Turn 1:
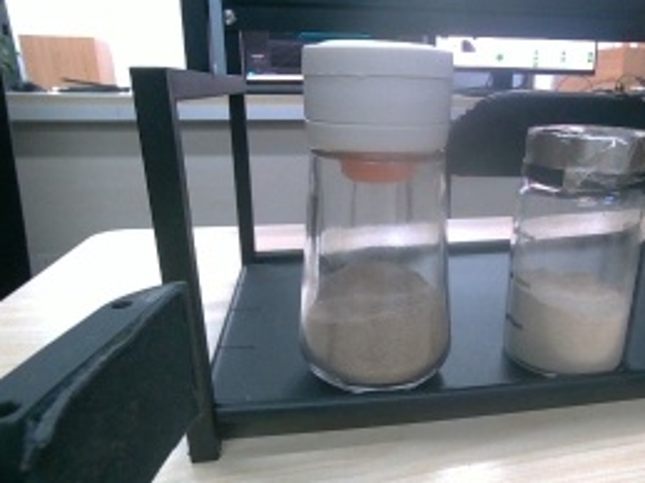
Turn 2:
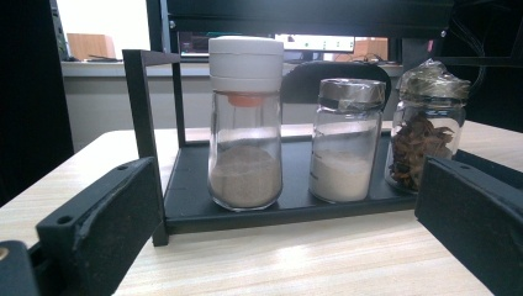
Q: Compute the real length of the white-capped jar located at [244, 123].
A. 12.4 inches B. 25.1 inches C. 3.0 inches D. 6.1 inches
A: D. 6.1 inches
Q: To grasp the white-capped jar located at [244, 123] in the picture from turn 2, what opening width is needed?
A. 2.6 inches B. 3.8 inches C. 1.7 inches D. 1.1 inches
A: A. 2.6 inches
